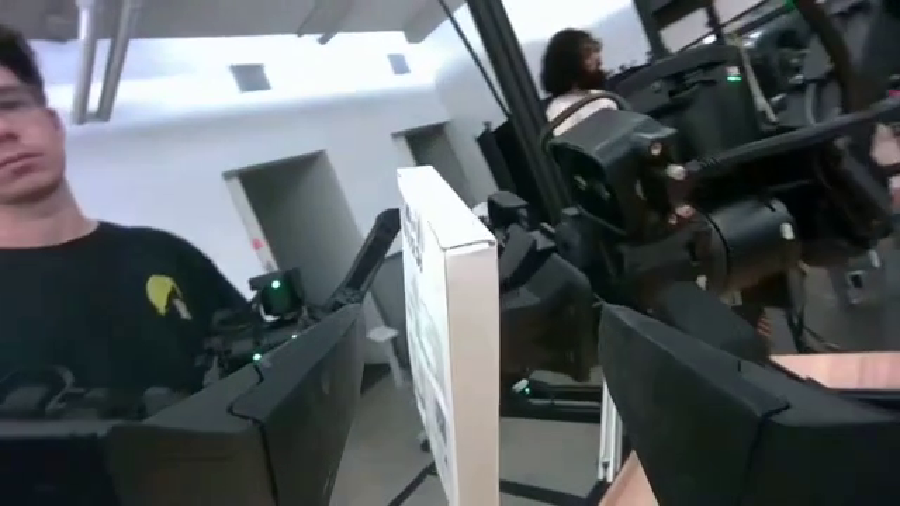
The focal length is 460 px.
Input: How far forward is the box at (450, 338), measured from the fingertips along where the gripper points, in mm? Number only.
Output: 7
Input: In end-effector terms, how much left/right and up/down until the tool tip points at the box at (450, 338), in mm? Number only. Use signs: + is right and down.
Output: (-9, +6)
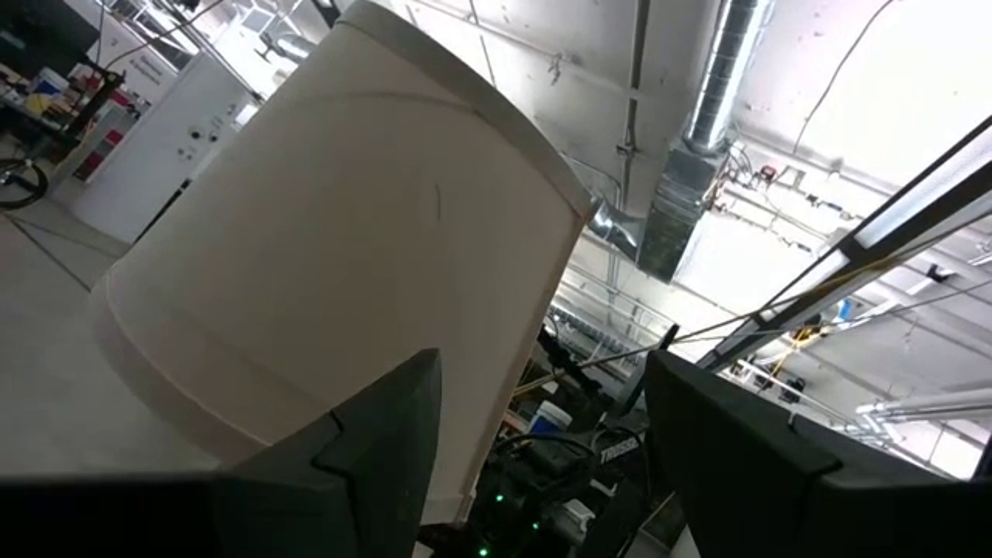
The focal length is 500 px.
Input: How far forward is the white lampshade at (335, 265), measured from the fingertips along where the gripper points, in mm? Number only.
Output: 112
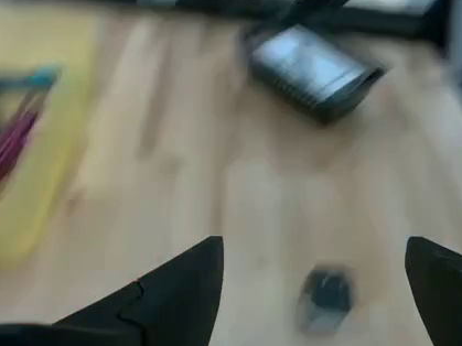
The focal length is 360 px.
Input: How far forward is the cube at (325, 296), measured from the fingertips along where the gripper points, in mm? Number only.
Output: 107
